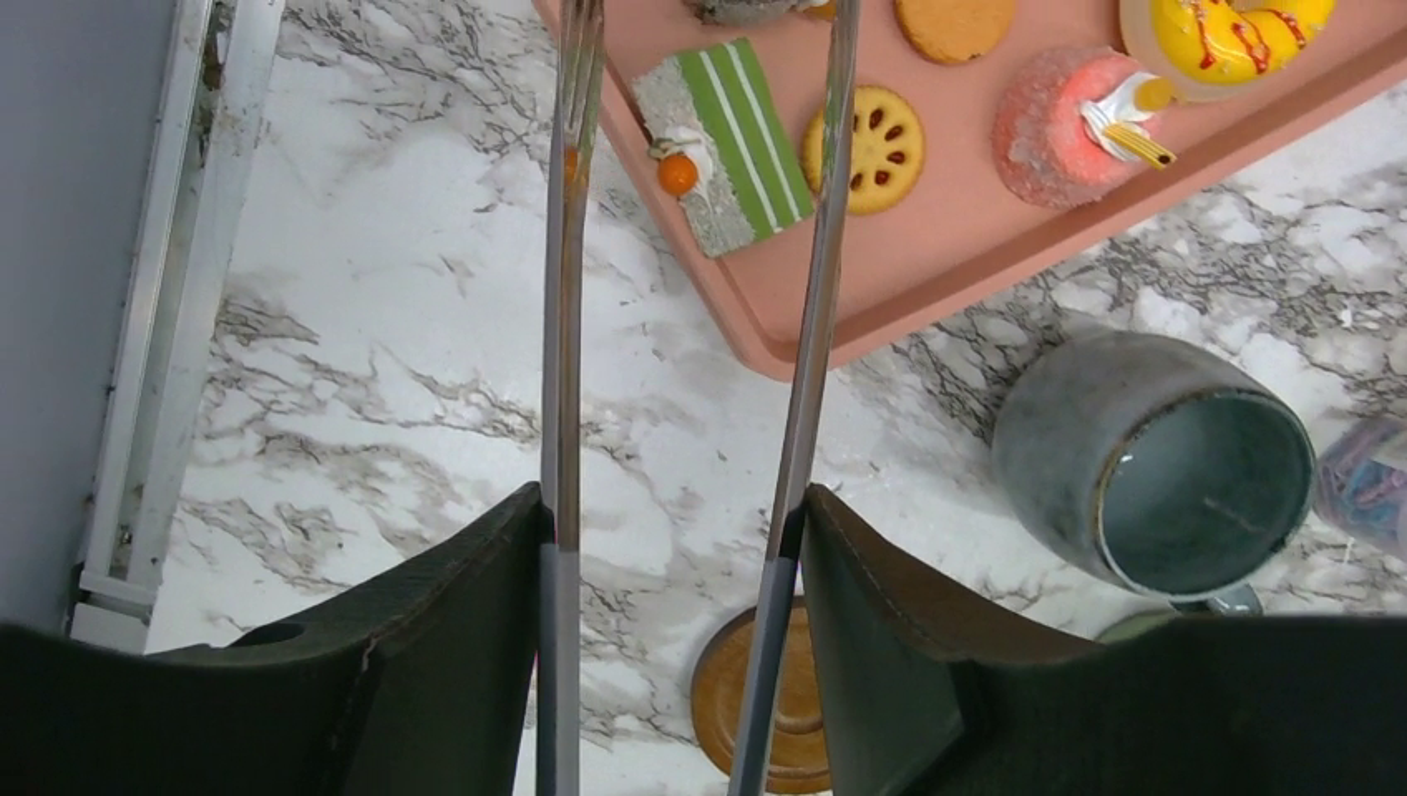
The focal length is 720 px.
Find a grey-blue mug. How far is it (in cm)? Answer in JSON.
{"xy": [1180, 501], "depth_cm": 29.7}
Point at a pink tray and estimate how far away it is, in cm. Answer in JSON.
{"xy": [944, 249], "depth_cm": 28.3}
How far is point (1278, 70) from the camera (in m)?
0.24
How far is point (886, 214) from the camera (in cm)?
27.8
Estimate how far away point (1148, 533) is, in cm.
29.5
